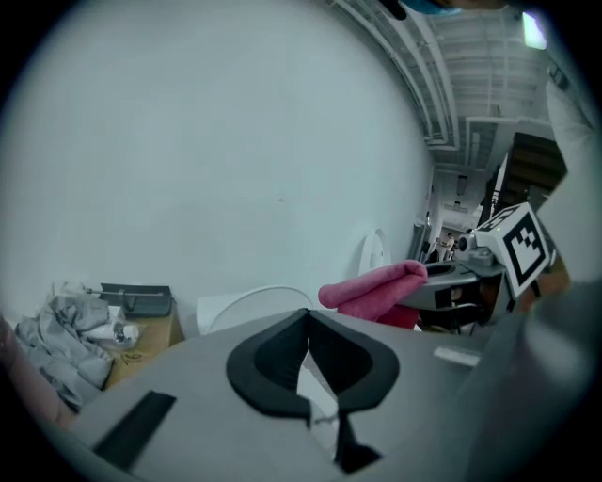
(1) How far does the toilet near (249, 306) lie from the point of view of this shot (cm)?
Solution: about 32.5 cm
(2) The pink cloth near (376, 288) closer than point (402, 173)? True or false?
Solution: true
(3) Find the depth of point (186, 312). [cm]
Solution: about 43.4 cm
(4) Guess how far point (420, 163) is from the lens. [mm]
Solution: about 1529 mm
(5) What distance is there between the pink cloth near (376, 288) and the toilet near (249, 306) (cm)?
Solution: about 30.5 cm
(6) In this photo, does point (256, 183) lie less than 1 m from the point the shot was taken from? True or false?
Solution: true
